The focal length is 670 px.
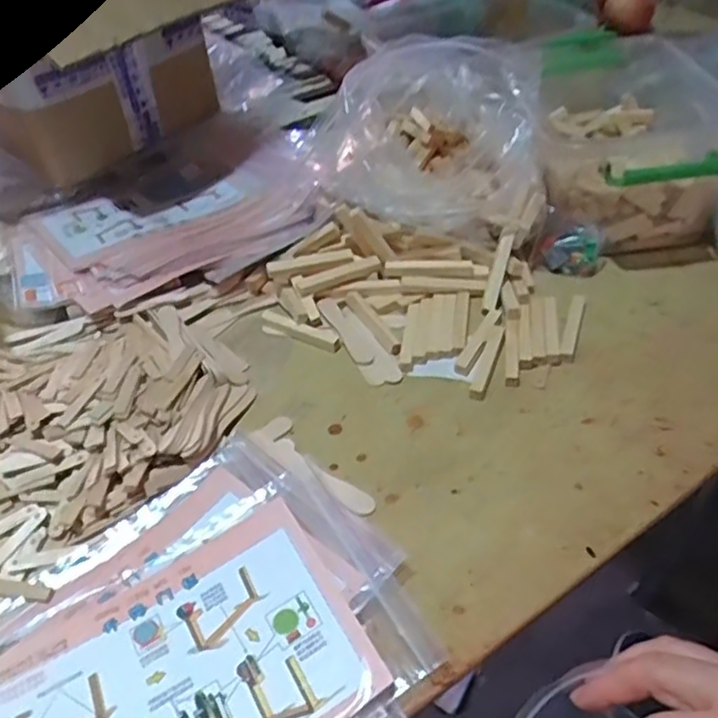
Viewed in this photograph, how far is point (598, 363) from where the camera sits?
21.08 inches

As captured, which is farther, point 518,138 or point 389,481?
point 518,138

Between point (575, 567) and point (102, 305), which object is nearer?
point (575, 567)

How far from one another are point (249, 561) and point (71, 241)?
0.421 meters

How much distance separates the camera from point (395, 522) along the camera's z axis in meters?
0.444

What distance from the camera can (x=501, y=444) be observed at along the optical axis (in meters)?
0.481

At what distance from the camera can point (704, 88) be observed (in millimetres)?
503

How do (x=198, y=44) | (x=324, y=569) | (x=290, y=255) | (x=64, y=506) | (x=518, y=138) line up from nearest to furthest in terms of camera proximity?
(x=324, y=569) < (x=64, y=506) < (x=518, y=138) < (x=290, y=255) < (x=198, y=44)

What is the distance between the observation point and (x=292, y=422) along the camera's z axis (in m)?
0.517

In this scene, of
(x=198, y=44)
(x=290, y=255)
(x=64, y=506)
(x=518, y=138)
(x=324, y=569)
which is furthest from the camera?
(x=198, y=44)

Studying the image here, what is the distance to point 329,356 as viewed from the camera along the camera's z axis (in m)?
0.571

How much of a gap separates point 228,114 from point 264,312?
1.106 feet

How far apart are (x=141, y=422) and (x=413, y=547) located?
8.56 inches

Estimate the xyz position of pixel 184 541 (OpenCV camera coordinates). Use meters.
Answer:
(-0.114, 0.119, 0.439)

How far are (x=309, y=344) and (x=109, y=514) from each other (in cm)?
21.5

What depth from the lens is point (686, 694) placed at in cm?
31.3

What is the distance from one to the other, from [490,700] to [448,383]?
2.427ft

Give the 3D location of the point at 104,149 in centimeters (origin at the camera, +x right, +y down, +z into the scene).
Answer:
(-28.0, -23.1, 73.7)

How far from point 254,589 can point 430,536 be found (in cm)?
11.6

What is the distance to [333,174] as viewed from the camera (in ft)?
1.971

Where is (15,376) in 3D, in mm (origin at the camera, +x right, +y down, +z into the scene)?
(-274, 14, 533)

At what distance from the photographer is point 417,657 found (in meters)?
0.358

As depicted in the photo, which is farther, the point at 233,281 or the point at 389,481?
the point at 233,281
